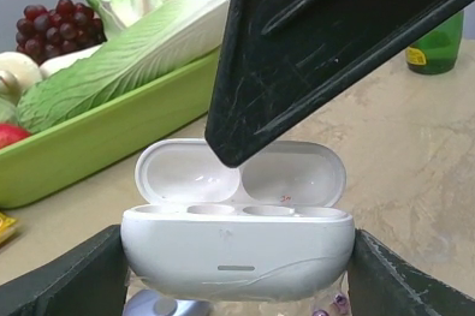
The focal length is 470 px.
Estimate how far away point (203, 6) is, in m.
0.502
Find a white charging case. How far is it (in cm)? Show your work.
Location: (254, 231)
Endpoints: (123, 218), (352, 222)
Apparent span = √((352 − 123)² + (222 − 218)²) = 229 px
Actual span ≈ 6.3 cm
Distance = focal length × actual span ÷ apparent span = 470 × 6.3 ÷ 229 = 12.9 cm
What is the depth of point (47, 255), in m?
0.429
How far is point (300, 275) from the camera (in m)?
0.127
